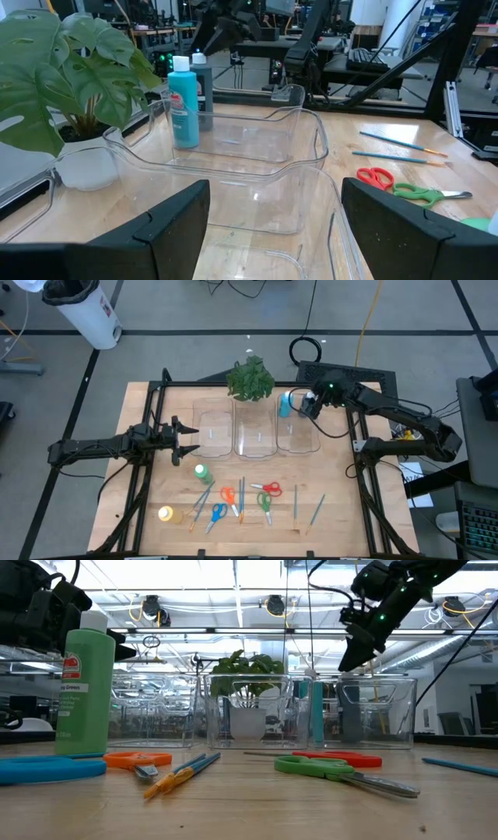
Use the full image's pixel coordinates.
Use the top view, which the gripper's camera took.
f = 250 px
<question>Where does the light blue bottle near (183, 103) sit laterally compared with the fingertips?</question>
<answer>Left: 127 mm</answer>
<question>Range to the light blue bottle near (183, 103)?</question>
<answer>~431 mm</answer>
